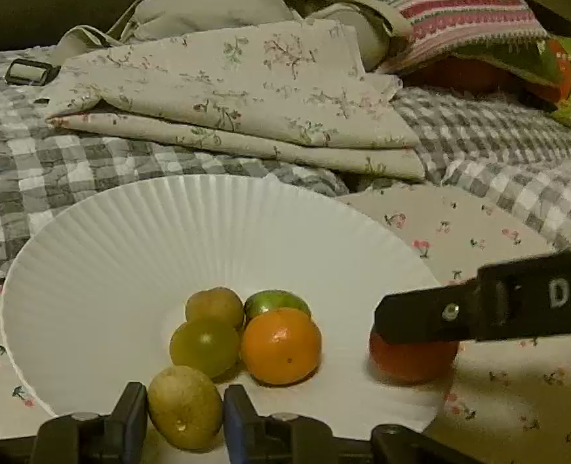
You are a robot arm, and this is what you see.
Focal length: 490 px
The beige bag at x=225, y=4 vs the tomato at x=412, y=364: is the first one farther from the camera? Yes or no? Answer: yes
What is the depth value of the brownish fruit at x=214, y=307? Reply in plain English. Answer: Along the camera's viewing axis, the brownish fruit at x=214, y=307 is 22.3 cm out.
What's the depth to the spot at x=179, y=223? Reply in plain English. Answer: Relative to the camera, the spot at x=179, y=223 sits at a depth of 28.2 cm.
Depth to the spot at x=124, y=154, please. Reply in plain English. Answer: In camera coordinates, the spot at x=124, y=154 has a depth of 30.6 cm.
